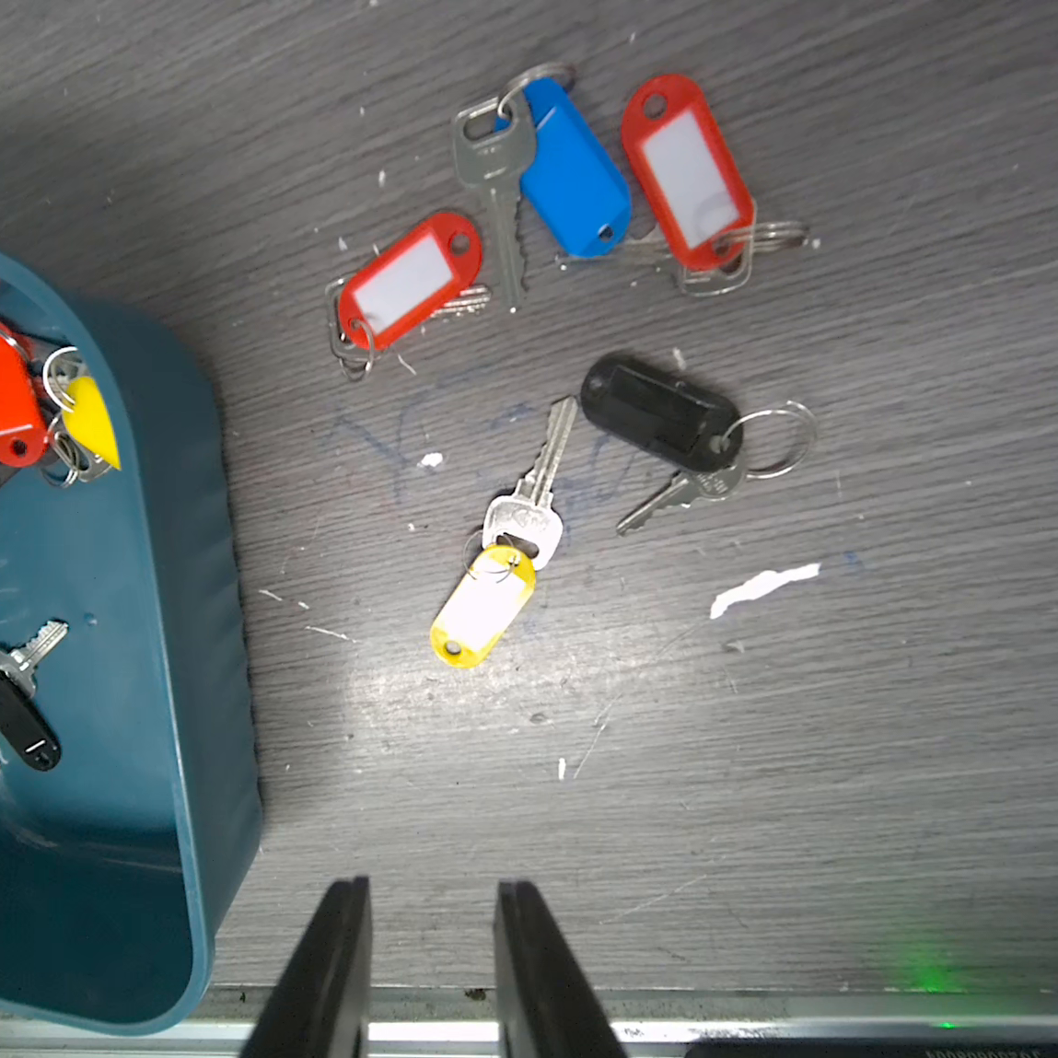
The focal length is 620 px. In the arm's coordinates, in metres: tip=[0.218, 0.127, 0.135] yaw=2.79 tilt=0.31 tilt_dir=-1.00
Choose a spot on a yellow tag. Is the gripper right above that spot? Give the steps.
Yellow tag: at (497, 585)
Where the gripper would land: (547, 607)
Gap right in the image ≈ -0.017 m
Gap up in the image ≈ 0.008 m
Image right, in the arm's axes = (cos(yaw), sin(yaw)) = (cos(2.79), sin(2.79)) = (-0.939, 0.344)
Image up, in the arm's axes = (-sin(yaw), cos(yaw)) = (-0.344, -0.939)
Move = gap right * image right + gap up * image up = -0.017 * (-0.939, 0.344) + 0.008 * (-0.344, -0.939) = (0.013, -0.013) m
New position = tip + move = (0.218, 0.127) + (0.013, -0.013) = (0.231, 0.114) m
Length of the move = sqrt(0.013^2 + (-0.013)^2) = 0.018 m
Lined up (within 0.02 m)? 0.018 < 0.02, so yes
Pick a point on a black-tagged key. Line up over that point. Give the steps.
Black-tagged key: at (645, 404)
Where the gripper would land: (547, 607)
Gap right in the image ≈ 0.027 m
Gap up in the image ≈ 0.064 m
Image right, in the arm's axes = (cos(yaw), sin(yaw)) = (cos(2.79), sin(2.79)) = (-0.939, 0.344)
Image up, in the arm's axes = (-sin(yaw), cos(yaw)) = (-0.344, -0.939)
Move = gap right * image right + gap up * image up = 0.027 * (-0.939, 0.344) + 0.064 * (-0.344, -0.939) = (-0.047, -0.051) m
New position = tip + move = (0.218, 0.127) + (-0.047, -0.051) = (0.171, 0.076) m
Length of the move = sqrt((-0.047)^2 + (-0.051)^2) = 0.069 m
Lined up to begin with (within 0.02 m)? 0.069 >= 0.02, so no
